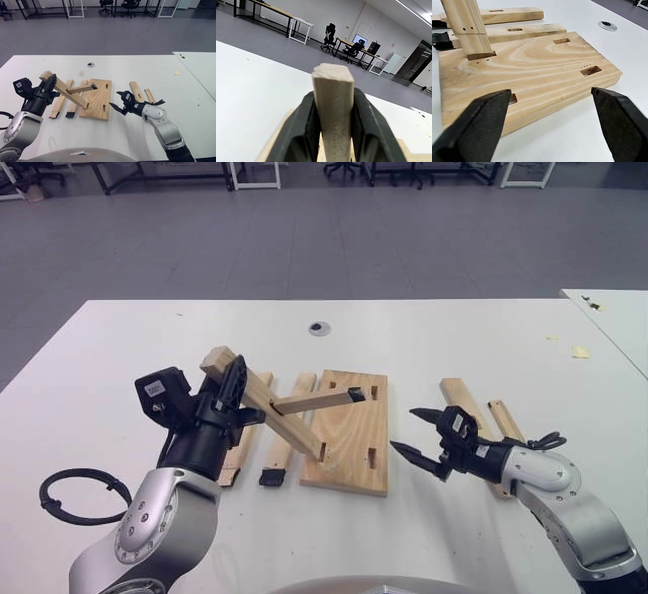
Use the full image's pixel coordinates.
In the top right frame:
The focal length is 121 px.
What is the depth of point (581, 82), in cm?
16.5
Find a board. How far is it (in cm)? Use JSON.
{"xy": [537, 68], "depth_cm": 17.1}
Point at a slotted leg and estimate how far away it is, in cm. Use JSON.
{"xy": [462, 16], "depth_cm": 13.6}
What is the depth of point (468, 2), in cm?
13.2
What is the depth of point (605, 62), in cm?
20.3
